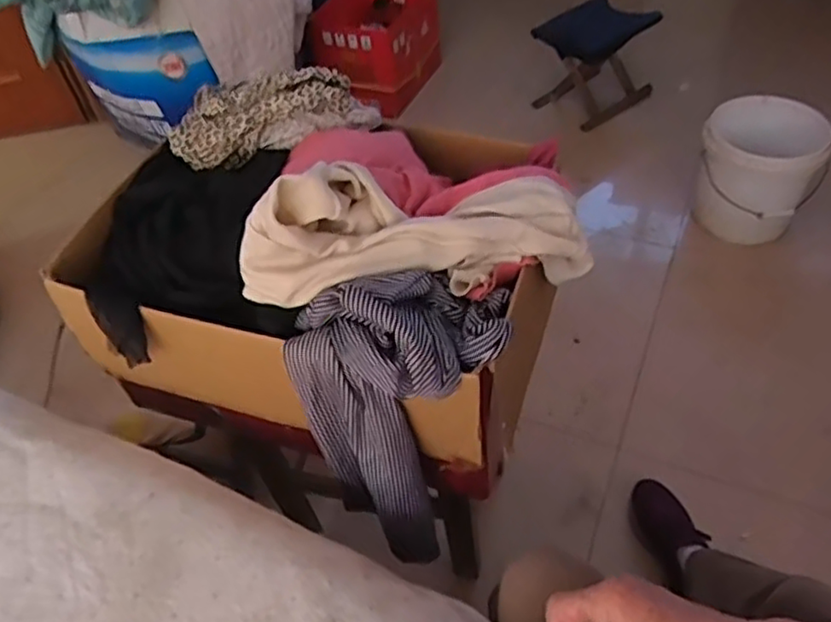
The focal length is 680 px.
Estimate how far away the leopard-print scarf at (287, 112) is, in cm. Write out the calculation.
Edge pixels: (170, 149), (377, 109)
Physical size ≈ 24.0 cm
Apparent size = √((377 - 170)² + (149 - 109)²) = 211 px
Depth = focal length · physical size / apparent size = 680 · 24.0 / 211 = 77.3 cm
